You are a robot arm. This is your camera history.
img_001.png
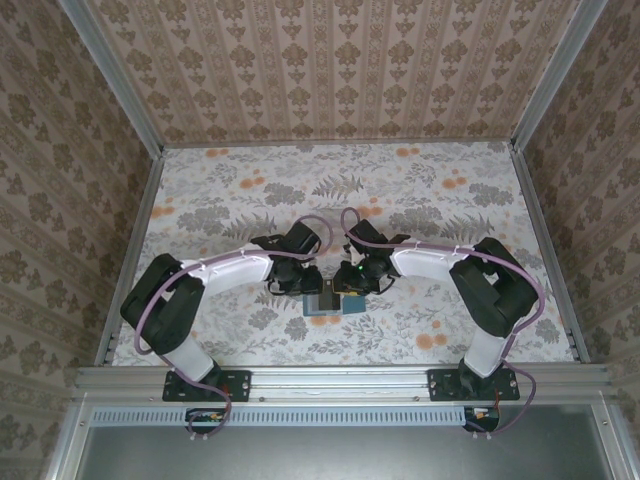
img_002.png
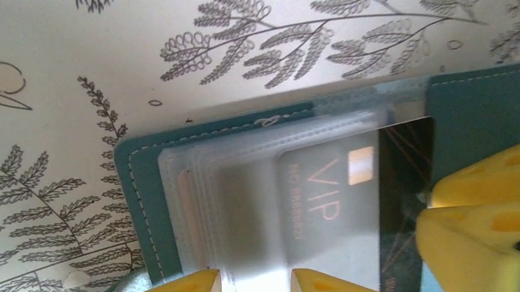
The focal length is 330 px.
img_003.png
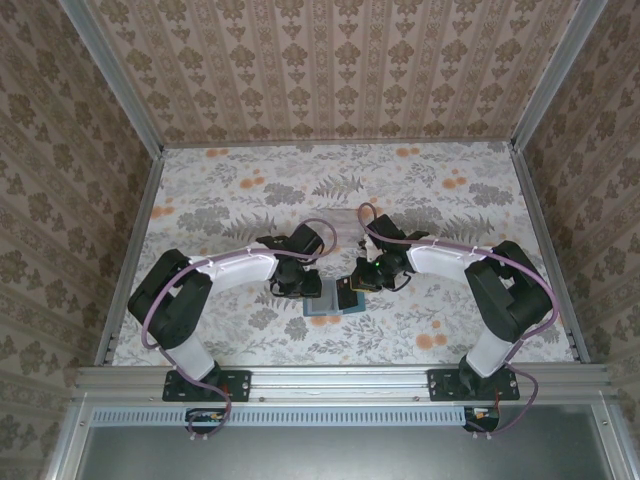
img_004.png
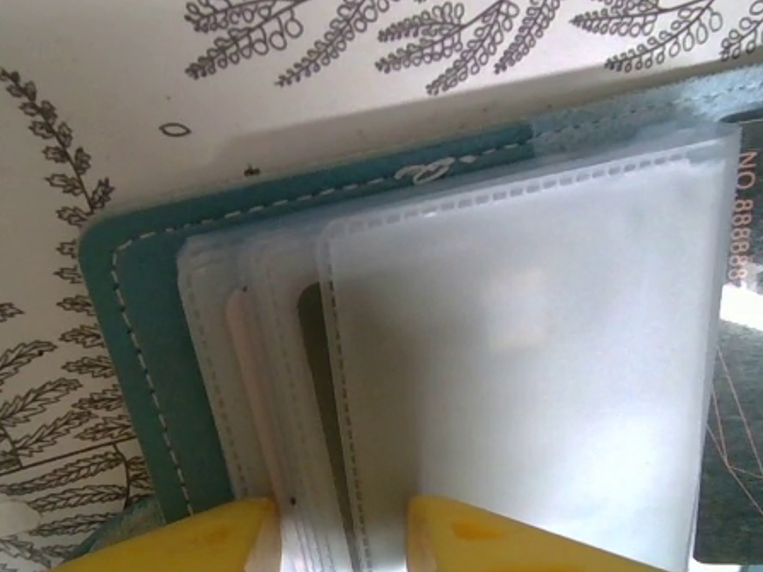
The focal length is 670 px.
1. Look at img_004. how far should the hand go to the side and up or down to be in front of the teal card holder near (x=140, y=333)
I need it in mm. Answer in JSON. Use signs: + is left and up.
{"left_mm": 25, "up_mm": 31}
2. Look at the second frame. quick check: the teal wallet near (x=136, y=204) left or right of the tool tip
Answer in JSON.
{"result": "left"}
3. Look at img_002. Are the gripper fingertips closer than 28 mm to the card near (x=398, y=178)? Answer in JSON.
{"result": false}
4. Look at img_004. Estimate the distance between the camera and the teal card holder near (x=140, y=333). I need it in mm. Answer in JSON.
{"result_mm": 81}
